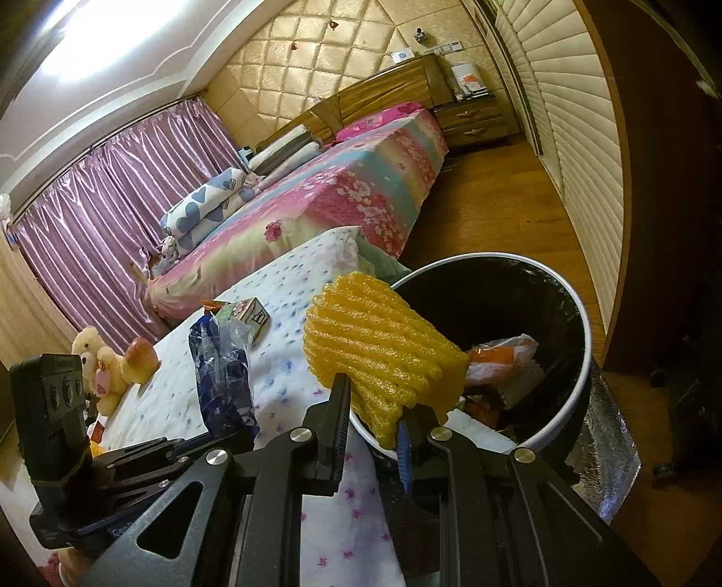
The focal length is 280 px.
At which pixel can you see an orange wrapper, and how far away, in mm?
(501,356), 244 mm

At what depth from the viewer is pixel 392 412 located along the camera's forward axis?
0.310 ft

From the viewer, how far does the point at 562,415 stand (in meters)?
0.121

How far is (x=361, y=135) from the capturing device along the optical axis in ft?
4.978

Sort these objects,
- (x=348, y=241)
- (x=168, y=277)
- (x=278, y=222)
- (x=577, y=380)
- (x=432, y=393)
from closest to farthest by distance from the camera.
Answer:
(x=432, y=393), (x=577, y=380), (x=348, y=241), (x=278, y=222), (x=168, y=277)

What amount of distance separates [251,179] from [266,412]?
2.043 meters

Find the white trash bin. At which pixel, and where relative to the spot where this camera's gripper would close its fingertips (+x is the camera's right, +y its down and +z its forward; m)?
(582, 361), offset (0.134, -0.004, 0.006)

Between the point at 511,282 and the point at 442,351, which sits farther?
the point at 511,282

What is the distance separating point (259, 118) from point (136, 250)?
6.386ft

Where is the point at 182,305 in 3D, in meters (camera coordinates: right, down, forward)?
(-1.002, -0.025, 1.276)

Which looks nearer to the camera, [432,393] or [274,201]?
[432,393]

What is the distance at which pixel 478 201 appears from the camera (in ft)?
4.119

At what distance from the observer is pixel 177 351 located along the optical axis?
429mm

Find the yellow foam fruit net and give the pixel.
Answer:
[379, 347]

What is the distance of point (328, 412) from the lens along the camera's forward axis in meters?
0.090

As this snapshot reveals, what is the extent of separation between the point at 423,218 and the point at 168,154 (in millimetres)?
2756

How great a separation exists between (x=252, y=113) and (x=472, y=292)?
3.405 m

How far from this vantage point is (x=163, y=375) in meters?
0.390

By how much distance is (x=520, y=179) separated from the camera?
123.9 centimetres

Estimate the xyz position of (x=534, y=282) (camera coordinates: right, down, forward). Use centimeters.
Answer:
(14.5, -2.4, 21.0)
